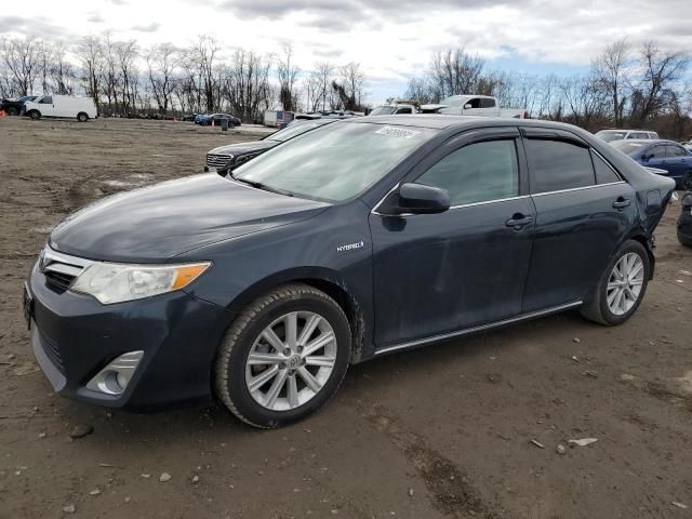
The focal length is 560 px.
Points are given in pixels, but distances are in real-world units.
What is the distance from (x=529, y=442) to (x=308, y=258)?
152cm

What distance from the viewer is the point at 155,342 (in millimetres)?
2490

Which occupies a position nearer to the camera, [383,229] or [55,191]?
[383,229]

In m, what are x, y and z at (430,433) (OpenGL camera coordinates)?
(0.46, -0.94, -2.99)

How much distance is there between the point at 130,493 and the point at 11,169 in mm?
12499

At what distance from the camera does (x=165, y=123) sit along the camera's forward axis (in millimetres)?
59500

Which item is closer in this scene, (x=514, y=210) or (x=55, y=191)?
(x=514, y=210)

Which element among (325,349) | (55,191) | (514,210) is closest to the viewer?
(325,349)

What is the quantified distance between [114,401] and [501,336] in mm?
2923

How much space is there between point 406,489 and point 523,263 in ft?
5.99

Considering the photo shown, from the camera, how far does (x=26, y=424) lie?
9.29 feet

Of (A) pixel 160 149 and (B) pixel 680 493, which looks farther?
(A) pixel 160 149

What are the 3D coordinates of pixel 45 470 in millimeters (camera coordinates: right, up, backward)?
(-1350, -951, -2498)

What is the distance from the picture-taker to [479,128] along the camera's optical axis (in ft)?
12.0

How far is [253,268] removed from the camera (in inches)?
105

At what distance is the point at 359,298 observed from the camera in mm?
3043

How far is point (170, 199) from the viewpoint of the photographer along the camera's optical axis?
10.8 feet

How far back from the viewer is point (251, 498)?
240 cm

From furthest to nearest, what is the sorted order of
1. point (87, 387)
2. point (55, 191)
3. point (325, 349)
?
point (55, 191) → point (325, 349) → point (87, 387)

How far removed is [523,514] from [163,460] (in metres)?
1.66

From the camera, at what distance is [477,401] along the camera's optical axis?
334cm

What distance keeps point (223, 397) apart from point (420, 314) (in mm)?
1246

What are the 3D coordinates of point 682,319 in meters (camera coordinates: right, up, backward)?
(3.05, -0.54, -5.04)
